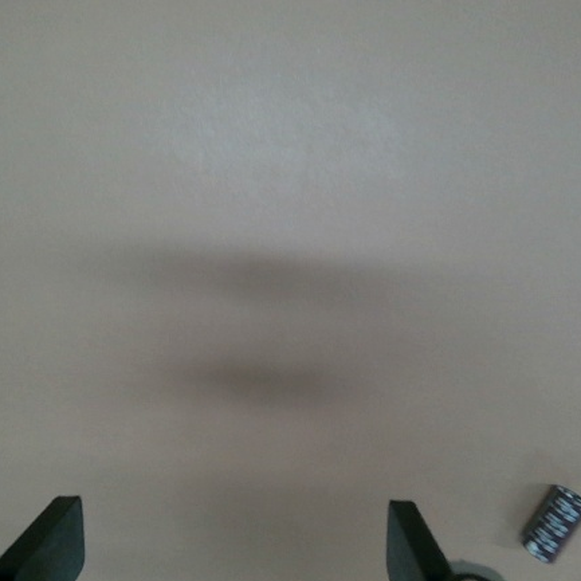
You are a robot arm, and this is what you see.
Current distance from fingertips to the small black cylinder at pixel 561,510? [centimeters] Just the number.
38.9
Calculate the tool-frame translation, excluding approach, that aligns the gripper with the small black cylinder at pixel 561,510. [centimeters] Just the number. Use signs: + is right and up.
[25.8, -13.1]
